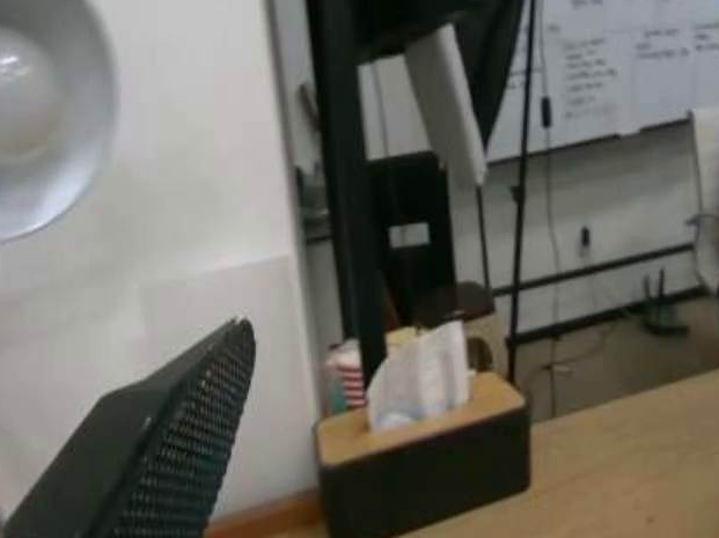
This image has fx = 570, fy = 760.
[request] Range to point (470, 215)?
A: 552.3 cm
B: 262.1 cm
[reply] B
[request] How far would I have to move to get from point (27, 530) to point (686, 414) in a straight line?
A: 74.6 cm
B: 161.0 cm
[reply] A
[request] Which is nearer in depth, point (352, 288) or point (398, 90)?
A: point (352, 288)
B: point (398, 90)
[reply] A
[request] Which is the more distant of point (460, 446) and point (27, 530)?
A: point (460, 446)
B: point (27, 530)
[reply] A
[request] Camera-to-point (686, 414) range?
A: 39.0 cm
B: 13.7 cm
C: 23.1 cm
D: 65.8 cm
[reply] D
